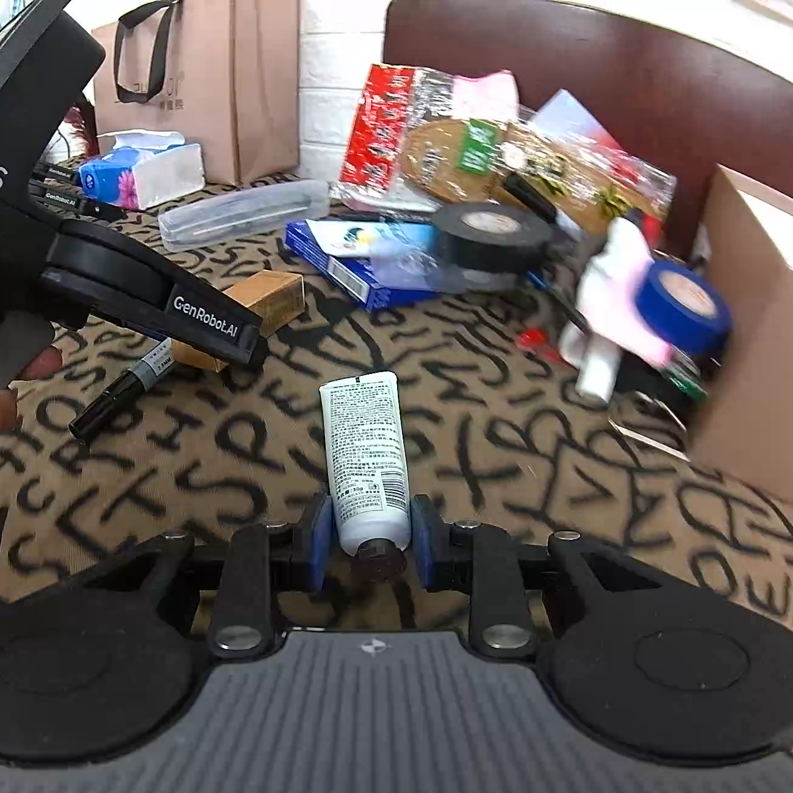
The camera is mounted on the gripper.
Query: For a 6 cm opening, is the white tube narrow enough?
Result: Yep
